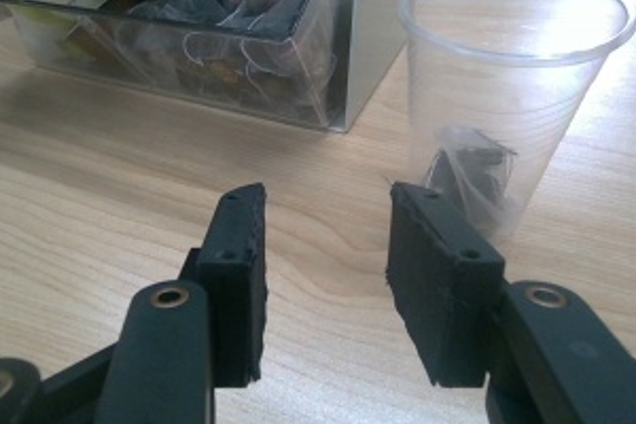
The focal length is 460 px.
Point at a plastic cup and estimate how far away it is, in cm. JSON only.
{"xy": [516, 30], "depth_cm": 17.0}
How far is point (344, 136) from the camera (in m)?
0.257
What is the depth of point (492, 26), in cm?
17.2
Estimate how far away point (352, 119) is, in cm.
26.2
